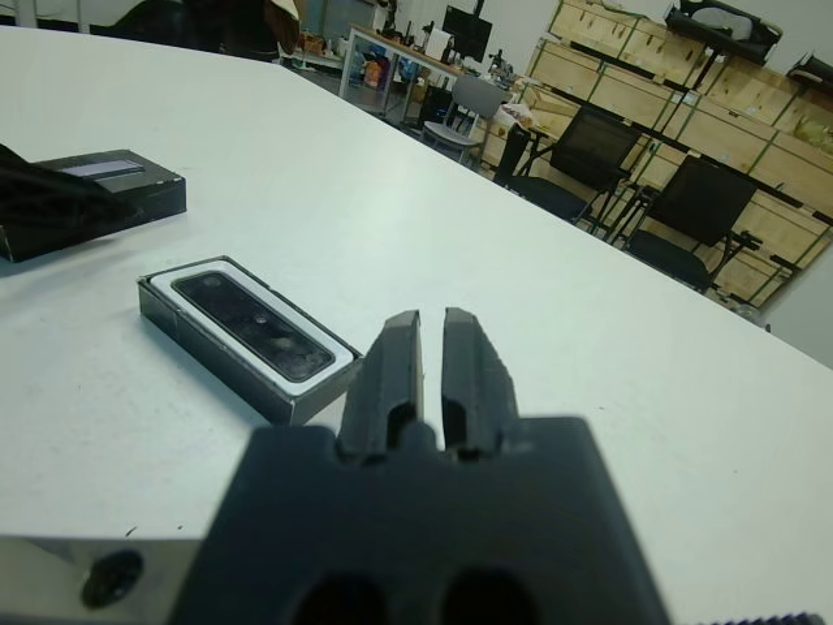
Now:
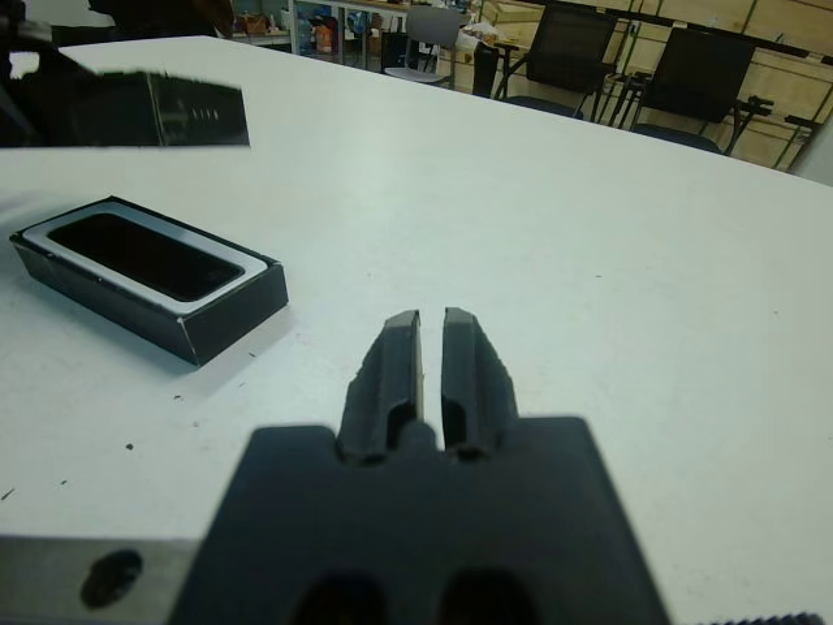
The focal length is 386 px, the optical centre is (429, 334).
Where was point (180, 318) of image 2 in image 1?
[292, 400]
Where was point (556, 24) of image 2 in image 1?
[586, 124]
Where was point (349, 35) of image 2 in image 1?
[397, 78]
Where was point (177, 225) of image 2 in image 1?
[281, 299]
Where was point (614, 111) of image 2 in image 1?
[621, 213]
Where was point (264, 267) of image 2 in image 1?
[351, 358]
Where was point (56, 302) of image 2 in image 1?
[164, 344]
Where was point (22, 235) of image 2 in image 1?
[150, 280]
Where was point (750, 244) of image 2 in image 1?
[723, 399]
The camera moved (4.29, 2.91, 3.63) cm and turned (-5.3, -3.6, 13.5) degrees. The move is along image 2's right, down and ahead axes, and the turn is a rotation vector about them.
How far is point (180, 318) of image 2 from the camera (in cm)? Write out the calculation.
In image 1: (292, 400)
Lens distortion: small
Without the rotation = (292, 400) rotated by (5.3, 3.6, -13.5) degrees = (335, 389)
Disparity in x = 335 − 180 = 155 px
Pixels from centre = 335 − 429 = -94 px
Depth = (focal length × move right − pixels from centre × move ahead) / disparity = (386 × 4.29 − (-94) × 3.63) / 155 = (1655.94 − (-341.22)) / 155 = 1997.16 / 155 = 12.9 cm
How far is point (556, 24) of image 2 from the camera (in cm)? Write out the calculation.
In image 1: (586, 124)
Lens distortion: small
Without the rotation = (586, 124) rotated by (5.3, 3.6, -13.5) degrees = (563, 32)
Disparity in y = 32 − 24 = 8 px, too small to triangulate
Estimated depth ≈ 209.4 cm
